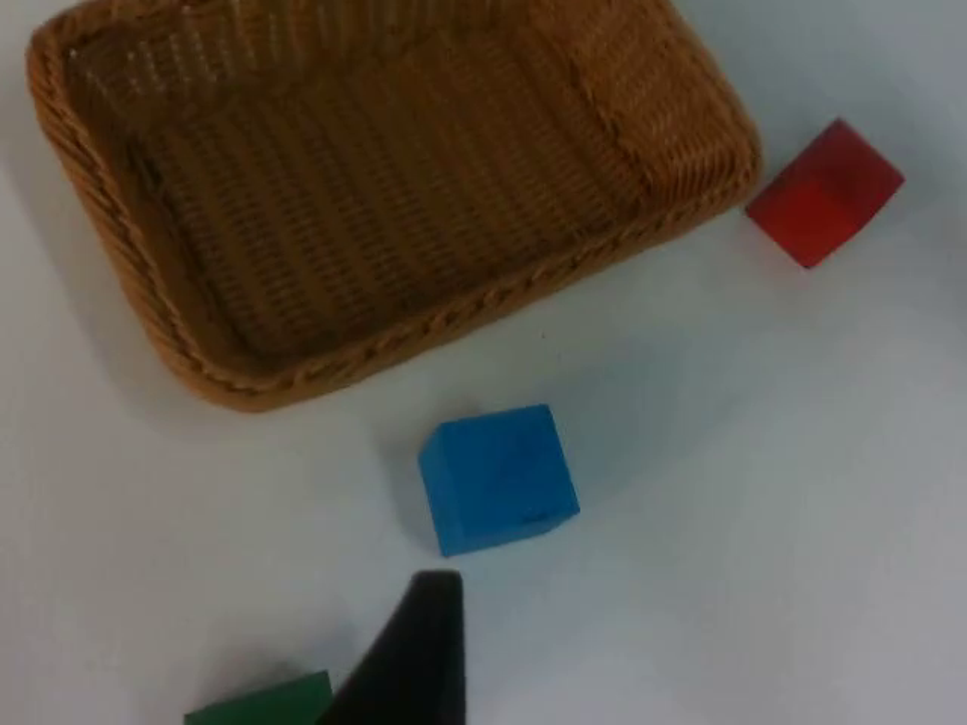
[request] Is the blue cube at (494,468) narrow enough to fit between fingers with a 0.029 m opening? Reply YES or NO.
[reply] NO
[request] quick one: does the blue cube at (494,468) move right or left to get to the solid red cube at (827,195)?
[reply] Right
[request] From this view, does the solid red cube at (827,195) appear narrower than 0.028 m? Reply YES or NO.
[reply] NO
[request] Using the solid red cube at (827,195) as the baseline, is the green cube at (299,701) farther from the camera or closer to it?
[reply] Closer
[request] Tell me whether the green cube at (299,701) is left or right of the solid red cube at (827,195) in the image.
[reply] Left
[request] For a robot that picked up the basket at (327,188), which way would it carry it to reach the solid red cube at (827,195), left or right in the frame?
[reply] Right
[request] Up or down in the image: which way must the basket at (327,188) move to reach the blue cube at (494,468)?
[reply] Down
